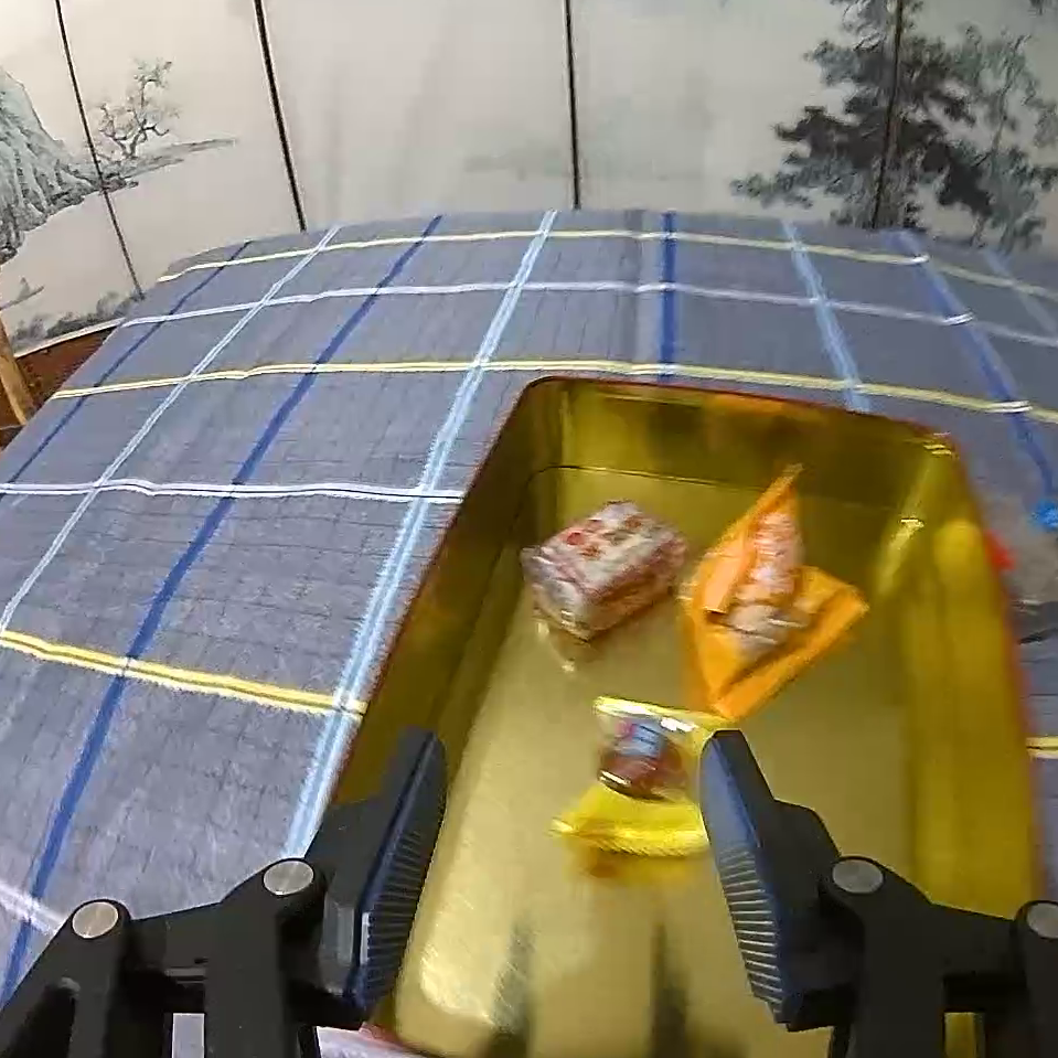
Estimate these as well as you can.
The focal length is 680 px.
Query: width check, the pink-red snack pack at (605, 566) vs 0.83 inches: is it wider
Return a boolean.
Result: true
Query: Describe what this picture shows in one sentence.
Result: A robot gripper reaches over a shiny gold tin holding three wrapped snacks, on a checked cloth in front of panels painted with a landscape.
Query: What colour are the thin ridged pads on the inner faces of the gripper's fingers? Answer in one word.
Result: Blue
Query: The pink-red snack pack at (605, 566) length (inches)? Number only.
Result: 2.3
